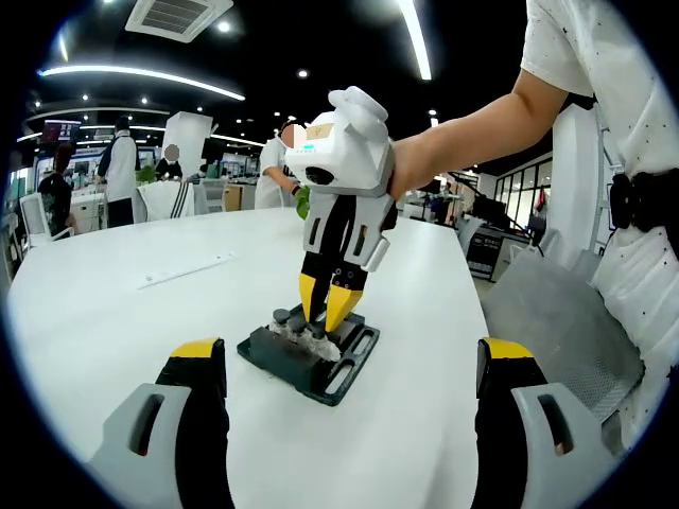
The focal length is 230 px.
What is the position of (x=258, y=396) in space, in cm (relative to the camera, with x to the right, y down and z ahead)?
(-8.9, 14.9, 17.4)

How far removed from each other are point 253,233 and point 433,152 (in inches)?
28.20

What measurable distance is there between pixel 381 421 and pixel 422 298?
31.8 centimetres

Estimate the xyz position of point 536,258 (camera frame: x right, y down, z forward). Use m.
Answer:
(0.387, 0.025, 0.339)

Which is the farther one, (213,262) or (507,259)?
(507,259)

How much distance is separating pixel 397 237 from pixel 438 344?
0.818m

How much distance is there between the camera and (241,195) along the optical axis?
4.977m

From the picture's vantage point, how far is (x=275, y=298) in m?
0.371

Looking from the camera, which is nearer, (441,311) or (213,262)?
(441,311)

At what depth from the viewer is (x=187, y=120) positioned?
4.037 m

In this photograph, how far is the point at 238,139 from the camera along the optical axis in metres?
5.547

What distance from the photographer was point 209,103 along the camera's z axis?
397.0 cm

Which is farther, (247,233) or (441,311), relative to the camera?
(247,233)

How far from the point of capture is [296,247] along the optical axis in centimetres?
68.6

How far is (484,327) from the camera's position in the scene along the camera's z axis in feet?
1.145

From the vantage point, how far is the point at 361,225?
0.620 ft

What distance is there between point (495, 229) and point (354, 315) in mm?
3138

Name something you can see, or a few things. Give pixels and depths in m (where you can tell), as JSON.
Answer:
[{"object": "grey mesh chair", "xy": [561, 329]}, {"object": "vise", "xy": [340, 372], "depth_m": 0.229}]
